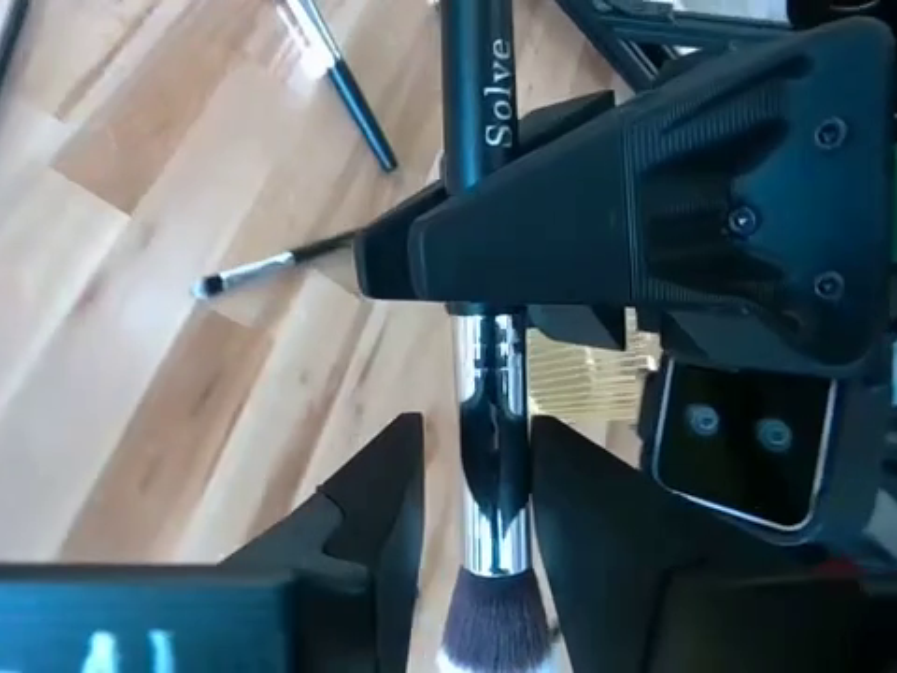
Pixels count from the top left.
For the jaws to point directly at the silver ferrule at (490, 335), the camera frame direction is up.
